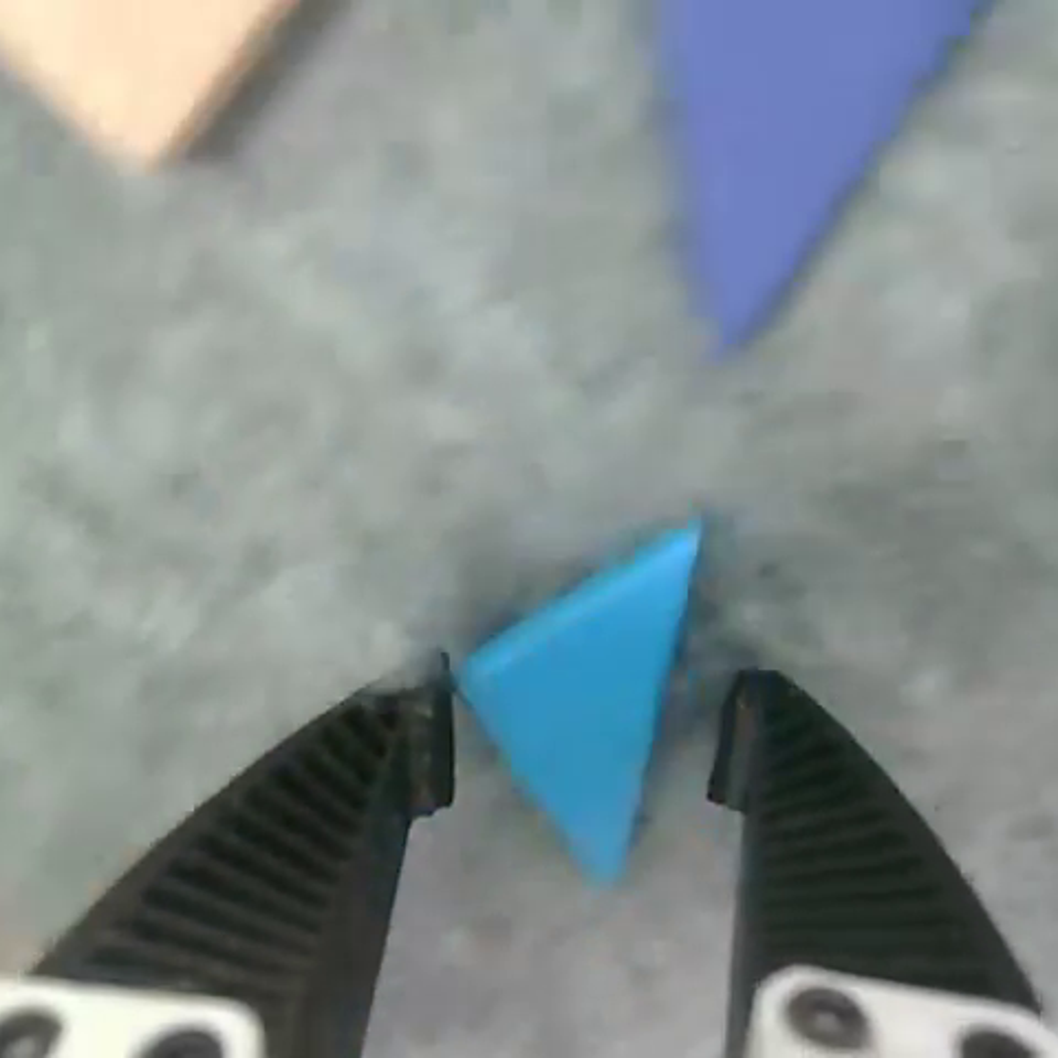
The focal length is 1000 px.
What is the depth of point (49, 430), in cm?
11.2
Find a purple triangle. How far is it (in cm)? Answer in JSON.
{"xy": [799, 113], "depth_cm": 9.4}
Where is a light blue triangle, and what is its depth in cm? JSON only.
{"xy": [583, 682], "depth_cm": 11.7}
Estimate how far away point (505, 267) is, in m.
0.105
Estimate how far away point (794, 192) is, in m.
0.097
